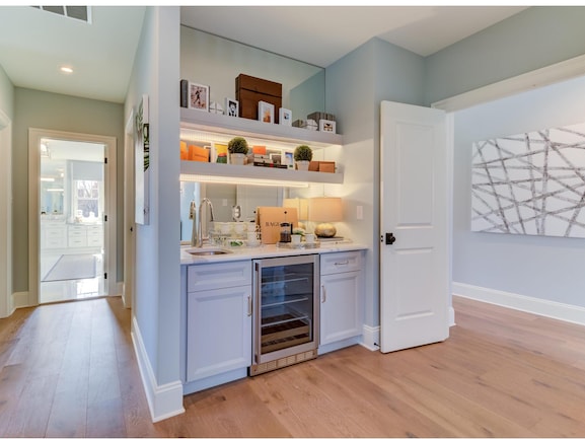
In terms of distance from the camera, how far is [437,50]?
2.97 m

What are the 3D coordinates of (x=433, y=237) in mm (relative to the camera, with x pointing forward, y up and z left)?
(2852, -168, -1292)

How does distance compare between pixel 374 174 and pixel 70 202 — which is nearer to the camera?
pixel 374 174

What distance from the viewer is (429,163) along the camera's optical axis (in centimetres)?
284

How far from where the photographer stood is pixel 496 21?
2.53 meters

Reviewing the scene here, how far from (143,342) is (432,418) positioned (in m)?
2.01

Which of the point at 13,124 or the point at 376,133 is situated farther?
the point at 13,124

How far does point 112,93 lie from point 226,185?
97.4 inches

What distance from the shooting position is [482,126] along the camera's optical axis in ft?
13.7

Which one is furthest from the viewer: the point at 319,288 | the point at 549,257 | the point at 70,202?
the point at 70,202

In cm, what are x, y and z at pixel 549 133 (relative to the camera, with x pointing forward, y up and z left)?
(355, 98, -292)

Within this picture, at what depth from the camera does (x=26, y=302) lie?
151 inches

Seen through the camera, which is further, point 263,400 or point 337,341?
point 337,341

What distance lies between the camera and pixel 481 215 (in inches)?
164

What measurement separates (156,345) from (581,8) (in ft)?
11.4

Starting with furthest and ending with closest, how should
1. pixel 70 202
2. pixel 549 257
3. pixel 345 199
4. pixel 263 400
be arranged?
pixel 70 202
pixel 549 257
pixel 345 199
pixel 263 400

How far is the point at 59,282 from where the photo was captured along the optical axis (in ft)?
16.5

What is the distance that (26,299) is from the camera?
3835mm

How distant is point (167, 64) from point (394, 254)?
7.21 feet

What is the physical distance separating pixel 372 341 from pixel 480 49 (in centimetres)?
267

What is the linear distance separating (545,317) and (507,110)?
99.3 inches

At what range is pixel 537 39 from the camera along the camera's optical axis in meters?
2.31

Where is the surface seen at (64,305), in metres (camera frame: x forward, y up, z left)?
(3.89, -1.08, 2.86)
